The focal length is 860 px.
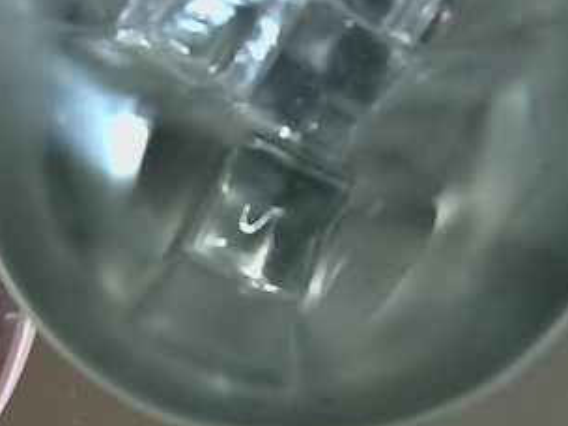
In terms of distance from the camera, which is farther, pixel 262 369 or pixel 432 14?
pixel 432 14

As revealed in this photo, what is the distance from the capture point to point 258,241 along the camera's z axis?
0.13 meters

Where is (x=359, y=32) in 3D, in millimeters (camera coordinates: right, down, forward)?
(12, -29, 144)

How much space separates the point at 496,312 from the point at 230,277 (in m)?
0.04

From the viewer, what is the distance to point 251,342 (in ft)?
0.41

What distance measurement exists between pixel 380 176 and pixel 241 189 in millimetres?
22

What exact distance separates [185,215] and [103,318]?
0.02m

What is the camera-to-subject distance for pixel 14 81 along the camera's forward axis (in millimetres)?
129

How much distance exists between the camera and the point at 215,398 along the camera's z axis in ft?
0.39

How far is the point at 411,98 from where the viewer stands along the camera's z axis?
0.466 ft

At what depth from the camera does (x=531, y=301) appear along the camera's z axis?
0.429 feet

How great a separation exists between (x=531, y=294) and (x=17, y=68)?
0.08 metres

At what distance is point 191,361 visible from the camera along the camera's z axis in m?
0.12

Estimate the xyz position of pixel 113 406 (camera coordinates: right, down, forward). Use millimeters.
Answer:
(-65, 74, 325)

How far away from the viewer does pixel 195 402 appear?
4.62 inches

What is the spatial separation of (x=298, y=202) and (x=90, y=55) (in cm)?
4.0

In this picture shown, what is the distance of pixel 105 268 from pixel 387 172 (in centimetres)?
4.7

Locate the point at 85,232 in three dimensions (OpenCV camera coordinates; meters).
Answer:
(-0.030, 0.003, 0.128)

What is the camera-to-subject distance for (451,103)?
140mm
